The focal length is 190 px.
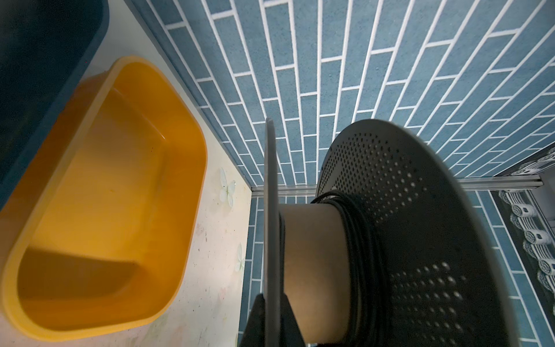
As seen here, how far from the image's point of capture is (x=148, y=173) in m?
0.280

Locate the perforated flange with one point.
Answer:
(421, 225)

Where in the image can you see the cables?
[357,240]

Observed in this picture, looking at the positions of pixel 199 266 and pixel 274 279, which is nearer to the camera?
pixel 274 279

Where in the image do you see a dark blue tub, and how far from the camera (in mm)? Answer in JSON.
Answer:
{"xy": [45, 60], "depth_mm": 151}

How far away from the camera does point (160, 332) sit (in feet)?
0.977

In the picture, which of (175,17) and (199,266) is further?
(199,266)

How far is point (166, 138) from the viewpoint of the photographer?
30.6 centimetres

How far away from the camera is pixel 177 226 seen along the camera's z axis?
27.8 cm

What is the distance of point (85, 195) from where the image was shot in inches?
7.93

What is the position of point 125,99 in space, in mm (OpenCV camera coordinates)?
(-181, -105, 243)

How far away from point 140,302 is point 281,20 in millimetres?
404

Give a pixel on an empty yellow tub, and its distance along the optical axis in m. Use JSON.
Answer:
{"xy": [105, 180], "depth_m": 0.220}

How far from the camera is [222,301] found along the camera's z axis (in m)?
0.502

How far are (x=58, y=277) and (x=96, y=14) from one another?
219 millimetres

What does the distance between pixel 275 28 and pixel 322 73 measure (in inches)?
4.43

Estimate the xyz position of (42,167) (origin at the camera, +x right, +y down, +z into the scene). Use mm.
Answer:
(-160, -16, 137)

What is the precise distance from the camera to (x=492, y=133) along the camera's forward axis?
0.467 metres

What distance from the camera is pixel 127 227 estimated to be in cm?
24.7

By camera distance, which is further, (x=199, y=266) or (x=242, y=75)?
(x=199, y=266)

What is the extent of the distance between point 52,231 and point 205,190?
0.881 feet
